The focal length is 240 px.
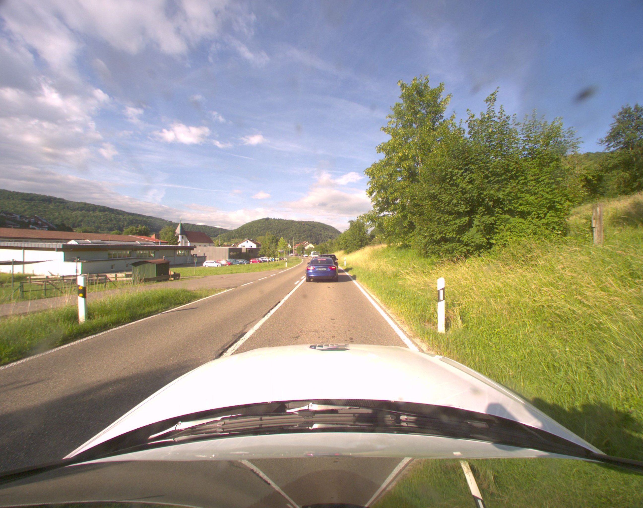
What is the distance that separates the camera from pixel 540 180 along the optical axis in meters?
10.3

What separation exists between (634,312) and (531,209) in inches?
338

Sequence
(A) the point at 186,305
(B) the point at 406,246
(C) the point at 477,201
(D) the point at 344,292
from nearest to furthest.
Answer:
(A) the point at 186,305, (D) the point at 344,292, (C) the point at 477,201, (B) the point at 406,246

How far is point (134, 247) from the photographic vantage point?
161 feet

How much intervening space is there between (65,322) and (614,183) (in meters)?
41.3

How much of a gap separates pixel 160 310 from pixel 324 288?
621 centimetres

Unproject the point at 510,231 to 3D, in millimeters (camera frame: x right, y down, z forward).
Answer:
(8175, -913, 10646)

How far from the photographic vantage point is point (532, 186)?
10.5 metres

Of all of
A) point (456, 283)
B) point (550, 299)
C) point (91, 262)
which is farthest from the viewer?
point (91, 262)

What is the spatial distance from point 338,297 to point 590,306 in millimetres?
6280

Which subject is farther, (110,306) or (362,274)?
(362,274)

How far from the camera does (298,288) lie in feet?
35.3

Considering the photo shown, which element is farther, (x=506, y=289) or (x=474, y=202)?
(x=474, y=202)

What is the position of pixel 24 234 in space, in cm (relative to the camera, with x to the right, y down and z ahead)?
(-6038, -354, 4821)

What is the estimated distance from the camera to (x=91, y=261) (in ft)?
134

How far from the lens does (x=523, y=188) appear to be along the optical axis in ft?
35.6

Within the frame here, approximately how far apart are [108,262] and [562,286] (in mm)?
56949

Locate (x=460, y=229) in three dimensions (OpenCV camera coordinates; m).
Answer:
(6.79, -1.13, 12.12)

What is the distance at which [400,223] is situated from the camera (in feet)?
62.6

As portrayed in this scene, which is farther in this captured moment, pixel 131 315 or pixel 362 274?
pixel 362 274

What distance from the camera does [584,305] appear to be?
389 centimetres

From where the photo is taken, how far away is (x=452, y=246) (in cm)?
1170

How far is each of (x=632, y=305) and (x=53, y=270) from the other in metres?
58.6
